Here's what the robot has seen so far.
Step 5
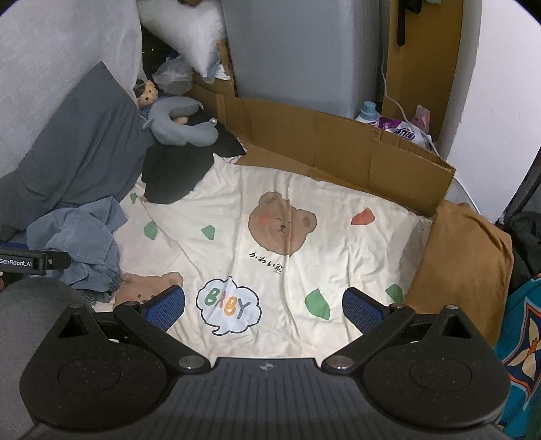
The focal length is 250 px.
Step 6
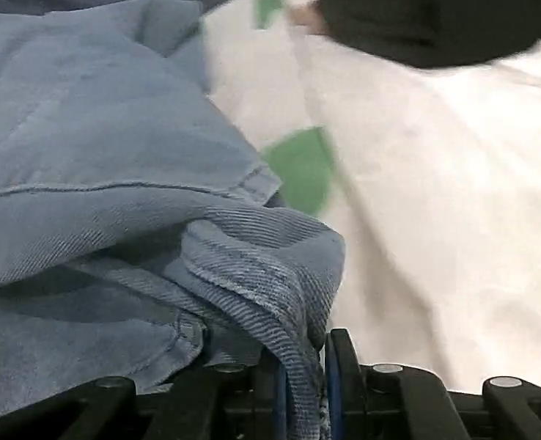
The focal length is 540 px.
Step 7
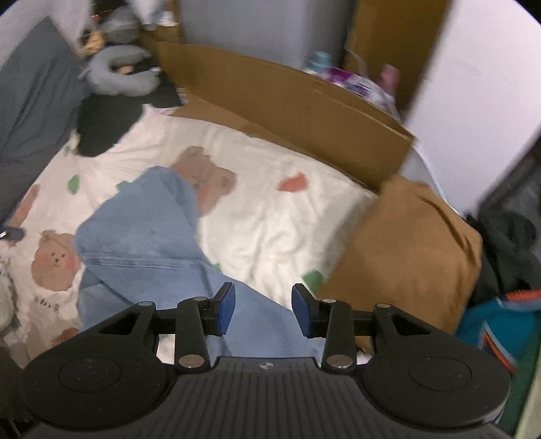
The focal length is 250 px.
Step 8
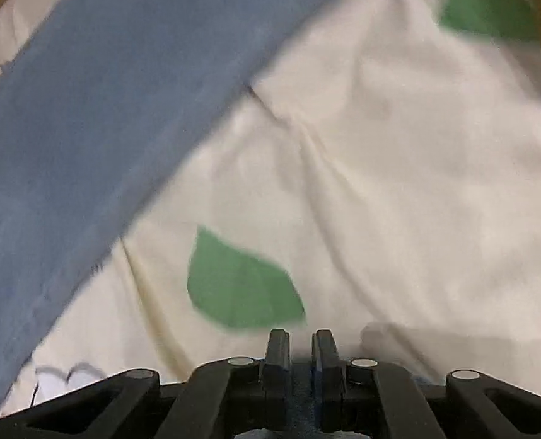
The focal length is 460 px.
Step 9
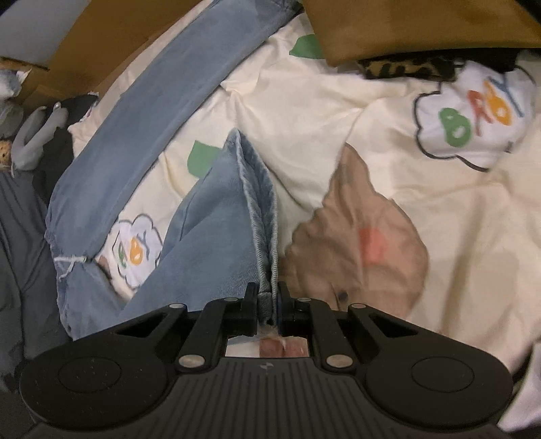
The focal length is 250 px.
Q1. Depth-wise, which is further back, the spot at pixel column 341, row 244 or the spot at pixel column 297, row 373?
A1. The spot at pixel column 341, row 244.

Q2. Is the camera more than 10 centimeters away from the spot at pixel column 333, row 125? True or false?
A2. True.

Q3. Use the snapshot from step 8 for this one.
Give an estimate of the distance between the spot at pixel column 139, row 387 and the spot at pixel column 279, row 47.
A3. 17.0 centimeters.

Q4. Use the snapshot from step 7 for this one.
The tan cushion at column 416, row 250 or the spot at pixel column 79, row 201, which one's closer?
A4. The tan cushion at column 416, row 250.

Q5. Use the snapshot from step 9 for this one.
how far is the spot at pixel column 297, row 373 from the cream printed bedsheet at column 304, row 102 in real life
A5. 21.3 centimeters.

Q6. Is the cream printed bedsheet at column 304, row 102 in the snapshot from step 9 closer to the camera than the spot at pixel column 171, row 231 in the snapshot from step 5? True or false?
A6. True.

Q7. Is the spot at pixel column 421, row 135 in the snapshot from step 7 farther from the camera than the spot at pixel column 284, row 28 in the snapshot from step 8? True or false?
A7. True.

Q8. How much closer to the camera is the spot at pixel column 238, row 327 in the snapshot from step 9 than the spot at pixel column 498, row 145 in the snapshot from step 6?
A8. 21.2 centimeters.

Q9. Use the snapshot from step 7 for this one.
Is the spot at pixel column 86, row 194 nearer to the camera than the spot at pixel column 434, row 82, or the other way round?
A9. The spot at pixel column 434, row 82.

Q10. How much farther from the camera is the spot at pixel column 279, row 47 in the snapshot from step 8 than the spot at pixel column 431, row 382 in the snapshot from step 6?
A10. 11.4 centimeters.

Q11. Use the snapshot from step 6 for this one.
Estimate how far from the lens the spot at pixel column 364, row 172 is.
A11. 32.0 centimeters.

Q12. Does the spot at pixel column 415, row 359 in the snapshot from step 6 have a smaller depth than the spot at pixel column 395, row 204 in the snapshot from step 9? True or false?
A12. False.

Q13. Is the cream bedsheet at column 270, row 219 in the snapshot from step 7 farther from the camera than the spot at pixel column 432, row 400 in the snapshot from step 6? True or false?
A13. True.

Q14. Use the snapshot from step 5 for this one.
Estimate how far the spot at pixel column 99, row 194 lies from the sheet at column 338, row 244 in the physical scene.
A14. 80.1 centimeters.

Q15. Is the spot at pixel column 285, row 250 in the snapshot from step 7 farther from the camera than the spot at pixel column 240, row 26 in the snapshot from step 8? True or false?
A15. True.

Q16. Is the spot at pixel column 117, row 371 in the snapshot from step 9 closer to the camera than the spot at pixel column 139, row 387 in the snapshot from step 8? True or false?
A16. True.

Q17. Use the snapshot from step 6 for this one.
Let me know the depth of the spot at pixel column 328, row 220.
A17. 31.1 centimeters.

